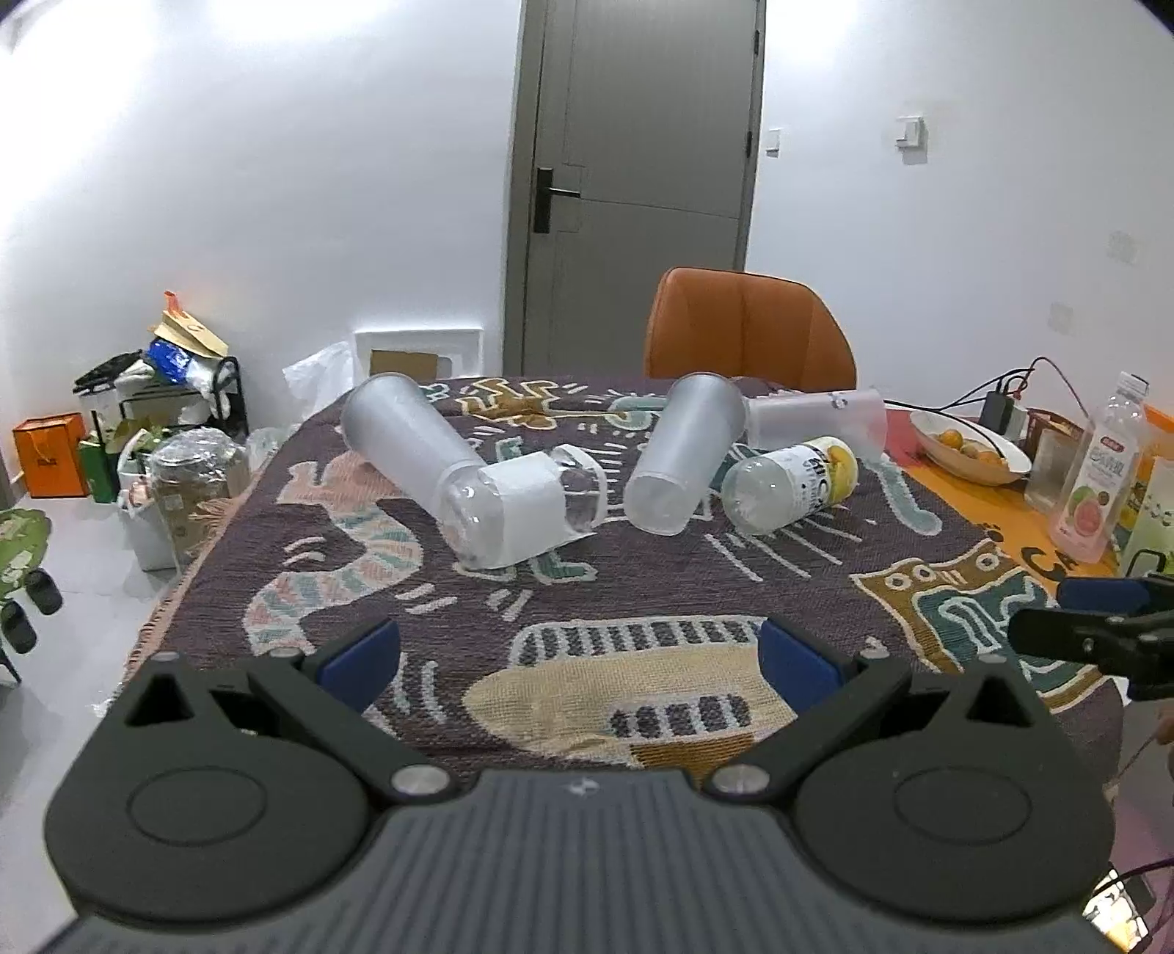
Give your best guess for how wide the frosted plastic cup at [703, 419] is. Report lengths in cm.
6.1 cm

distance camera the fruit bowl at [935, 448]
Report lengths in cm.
59.1 cm

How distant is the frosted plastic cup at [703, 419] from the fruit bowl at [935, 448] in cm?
37.3 cm

